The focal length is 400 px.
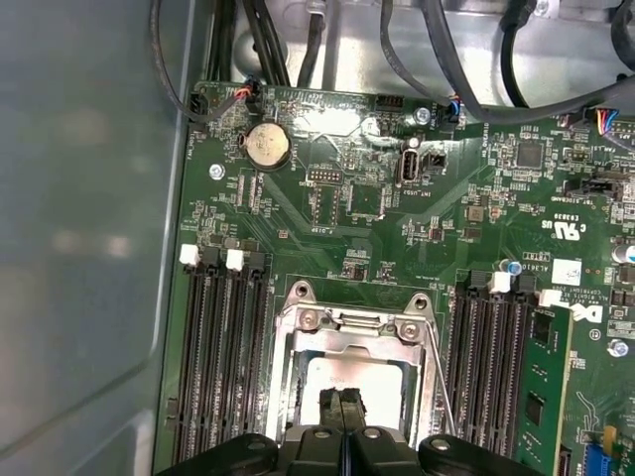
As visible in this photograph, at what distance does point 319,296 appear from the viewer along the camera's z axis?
0.610 feet

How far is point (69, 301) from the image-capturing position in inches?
4.69

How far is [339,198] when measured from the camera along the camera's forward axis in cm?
18.6

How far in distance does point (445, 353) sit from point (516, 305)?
38 mm

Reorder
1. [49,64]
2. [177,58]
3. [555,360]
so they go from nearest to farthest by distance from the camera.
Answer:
1. [49,64]
2. [555,360]
3. [177,58]

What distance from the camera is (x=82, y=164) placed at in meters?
0.119

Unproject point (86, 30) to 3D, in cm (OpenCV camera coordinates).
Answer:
(-6.8, -6.3, 11.5)

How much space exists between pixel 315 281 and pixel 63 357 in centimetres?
10.4

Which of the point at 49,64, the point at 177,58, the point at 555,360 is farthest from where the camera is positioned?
the point at 177,58

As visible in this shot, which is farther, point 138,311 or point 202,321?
point 202,321

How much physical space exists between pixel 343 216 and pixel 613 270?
5.04 inches

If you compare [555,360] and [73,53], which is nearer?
[73,53]

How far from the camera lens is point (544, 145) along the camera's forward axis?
7.21 inches

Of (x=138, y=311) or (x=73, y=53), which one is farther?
(x=138, y=311)

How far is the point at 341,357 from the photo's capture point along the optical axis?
178 mm

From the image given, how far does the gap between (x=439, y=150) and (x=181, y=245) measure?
13.1 centimetres

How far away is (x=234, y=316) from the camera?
0.184 meters

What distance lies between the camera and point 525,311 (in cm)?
17.6

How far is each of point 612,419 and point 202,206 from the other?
216 millimetres

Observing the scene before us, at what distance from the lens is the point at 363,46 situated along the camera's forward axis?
0.659 feet

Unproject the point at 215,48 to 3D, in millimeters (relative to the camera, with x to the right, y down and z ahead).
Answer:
(-52, -101, 204)

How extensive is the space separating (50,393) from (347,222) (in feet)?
0.424

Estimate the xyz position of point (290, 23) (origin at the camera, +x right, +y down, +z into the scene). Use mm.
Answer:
(-13, -115, 205)
